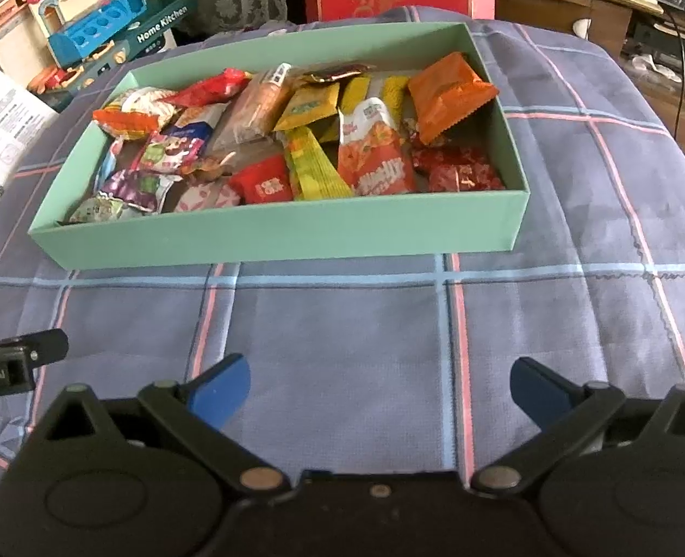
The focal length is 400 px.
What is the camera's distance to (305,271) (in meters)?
0.269

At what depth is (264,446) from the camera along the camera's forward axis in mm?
213

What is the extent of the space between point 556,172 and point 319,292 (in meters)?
0.205

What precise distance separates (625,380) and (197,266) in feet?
0.974

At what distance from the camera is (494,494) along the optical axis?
51 mm

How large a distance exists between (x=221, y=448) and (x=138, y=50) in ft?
3.376

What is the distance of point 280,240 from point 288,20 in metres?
0.911

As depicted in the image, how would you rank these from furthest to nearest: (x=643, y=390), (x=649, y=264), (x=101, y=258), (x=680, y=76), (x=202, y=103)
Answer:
(x=680, y=76)
(x=202, y=103)
(x=101, y=258)
(x=649, y=264)
(x=643, y=390)

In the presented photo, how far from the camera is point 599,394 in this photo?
0.073 m

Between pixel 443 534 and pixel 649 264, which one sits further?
pixel 649 264

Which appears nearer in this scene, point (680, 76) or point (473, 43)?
point (473, 43)

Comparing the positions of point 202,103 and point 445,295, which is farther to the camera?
point 202,103

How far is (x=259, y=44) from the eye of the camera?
0.358 m

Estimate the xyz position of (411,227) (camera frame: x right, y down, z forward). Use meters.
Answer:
(0.041, -0.031, 0.237)

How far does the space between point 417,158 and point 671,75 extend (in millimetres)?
819

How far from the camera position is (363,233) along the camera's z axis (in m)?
0.245

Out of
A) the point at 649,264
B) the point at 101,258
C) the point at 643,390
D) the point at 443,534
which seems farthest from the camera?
the point at 101,258

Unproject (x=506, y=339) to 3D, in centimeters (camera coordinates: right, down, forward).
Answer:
(9.6, 3.6, 22.1)

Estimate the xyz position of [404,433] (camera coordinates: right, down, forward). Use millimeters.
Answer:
(32, 84, 206)

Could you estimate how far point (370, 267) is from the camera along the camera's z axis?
263mm

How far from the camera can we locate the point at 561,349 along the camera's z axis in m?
0.211

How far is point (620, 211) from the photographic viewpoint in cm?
25.3

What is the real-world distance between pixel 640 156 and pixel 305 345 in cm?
33.0
